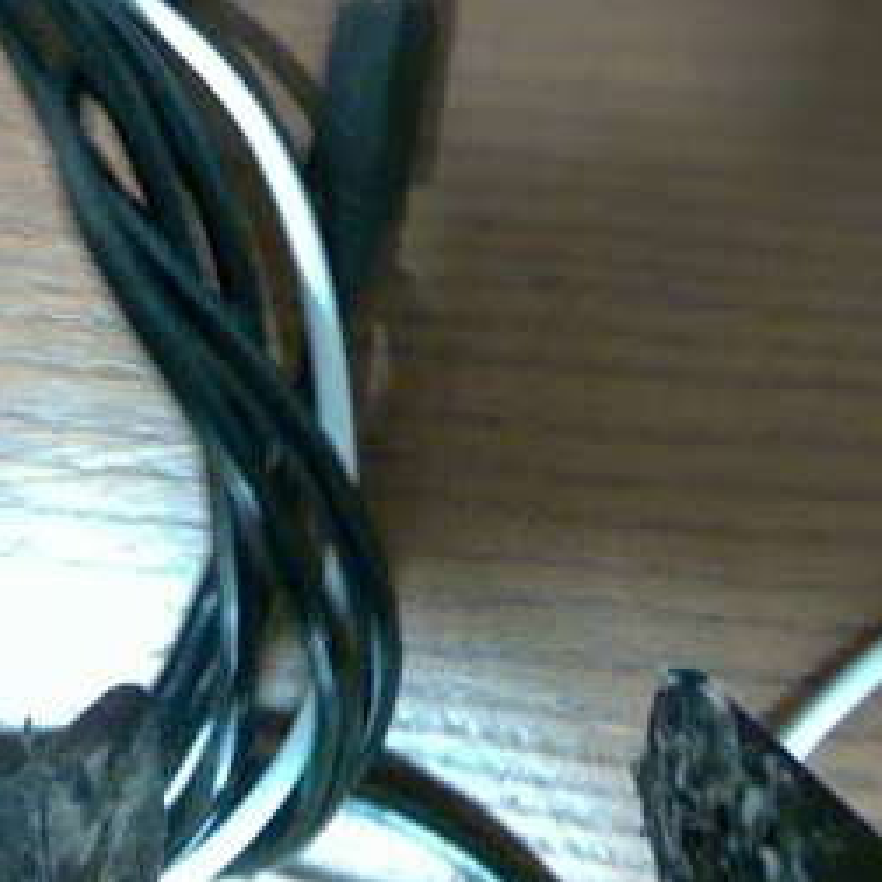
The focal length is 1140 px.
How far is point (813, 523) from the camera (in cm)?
12.9
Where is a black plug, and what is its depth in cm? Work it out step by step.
Pixel: (369, 145)
Edge pixels: (321, 115), (434, 136)
Size in the image = sqrt((434 - 321)^2 + (136 - 115)^2) = 115 px
Actual size: about 1.3 cm
Distance from the camera = focal length * actual size / size in the image = 1140 * 1.3 / 115 = 12.9 cm
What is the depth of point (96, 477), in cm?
13.5
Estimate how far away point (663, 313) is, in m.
0.129
